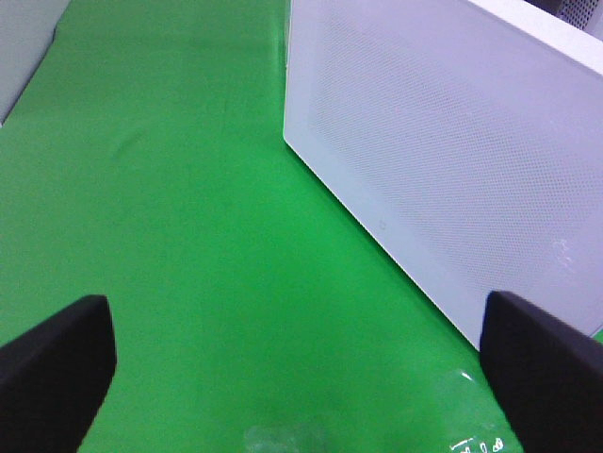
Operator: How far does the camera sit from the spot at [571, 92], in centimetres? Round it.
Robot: 24 centimetres
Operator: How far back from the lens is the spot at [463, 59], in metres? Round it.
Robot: 0.29 metres
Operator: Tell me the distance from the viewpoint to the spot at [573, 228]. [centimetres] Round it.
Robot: 27 centimetres
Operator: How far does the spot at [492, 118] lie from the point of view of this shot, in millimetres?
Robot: 285 millimetres
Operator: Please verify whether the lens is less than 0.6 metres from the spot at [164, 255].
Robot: yes
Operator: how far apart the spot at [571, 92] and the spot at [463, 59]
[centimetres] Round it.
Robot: 7 centimetres
